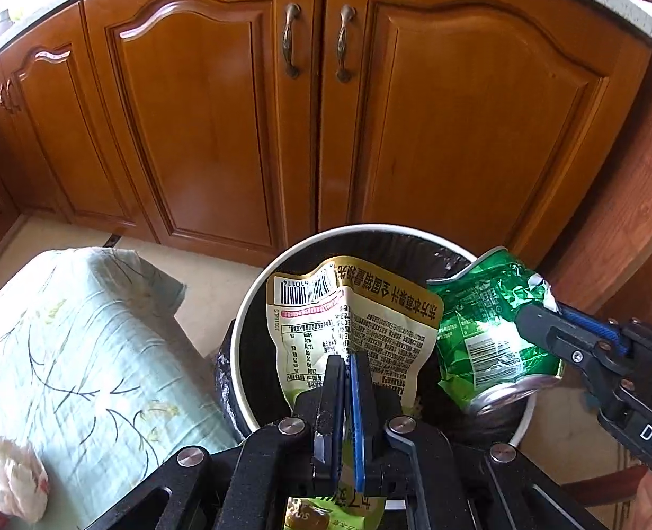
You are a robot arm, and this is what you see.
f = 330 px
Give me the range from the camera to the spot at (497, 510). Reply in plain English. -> Measured from the camera, the spot at (497, 510) is 4.7 centimeters away.
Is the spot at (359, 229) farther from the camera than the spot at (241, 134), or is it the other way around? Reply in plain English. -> Comparing the spot at (241, 134) and the spot at (359, 229), the more distant object is the spot at (241, 134).
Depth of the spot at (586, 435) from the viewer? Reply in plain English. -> In this image, the depth of the spot at (586, 435) is roughly 55.2 centimeters.
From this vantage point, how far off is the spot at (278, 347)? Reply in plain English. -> The spot at (278, 347) appears at a camera distance of 14.4 centimeters.
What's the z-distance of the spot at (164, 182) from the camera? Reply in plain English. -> The distance between the lens and the spot at (164, 182) is 64.1 centimeters.
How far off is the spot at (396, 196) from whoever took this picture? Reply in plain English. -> From the lens, the spot at (396, 196) is about 54.0 centimeters away.
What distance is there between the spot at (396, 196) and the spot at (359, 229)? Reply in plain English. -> The Euclidean distance from the spot at (396, 196) to the spot at (359, 229) measures 31.6 centimeters.
